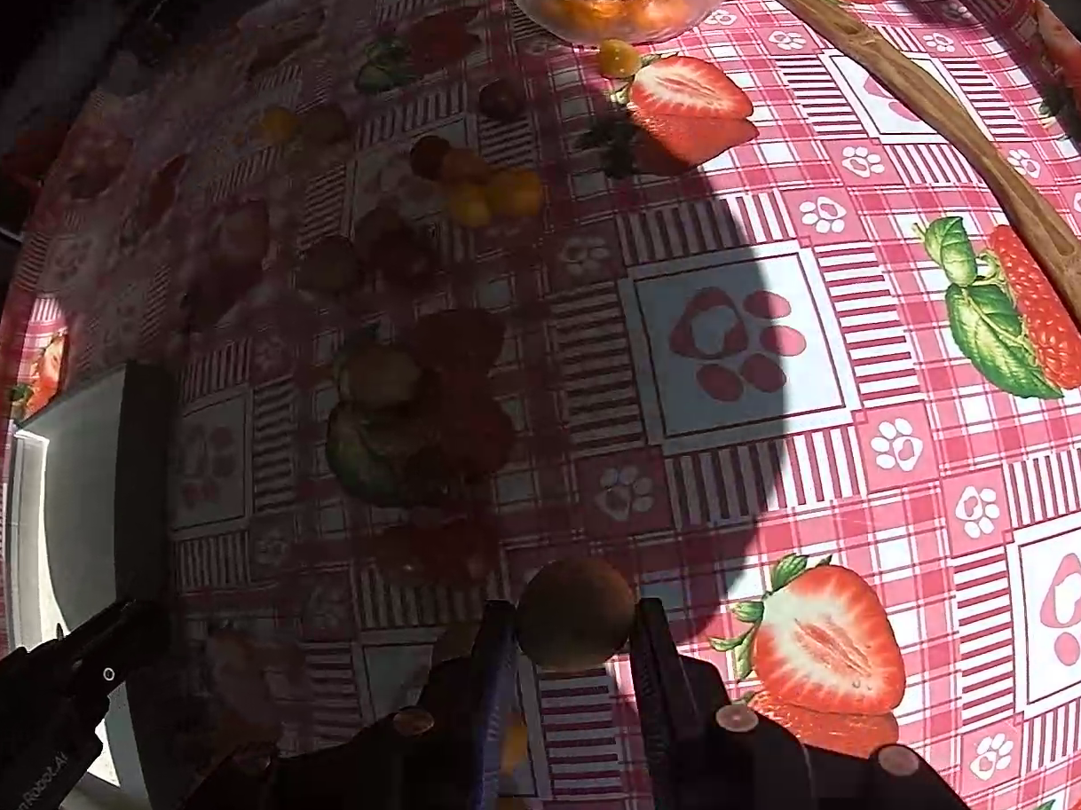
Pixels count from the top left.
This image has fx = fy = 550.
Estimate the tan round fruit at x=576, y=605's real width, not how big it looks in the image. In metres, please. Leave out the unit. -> 0.025
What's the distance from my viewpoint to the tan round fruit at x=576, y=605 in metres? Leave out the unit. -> 0.112
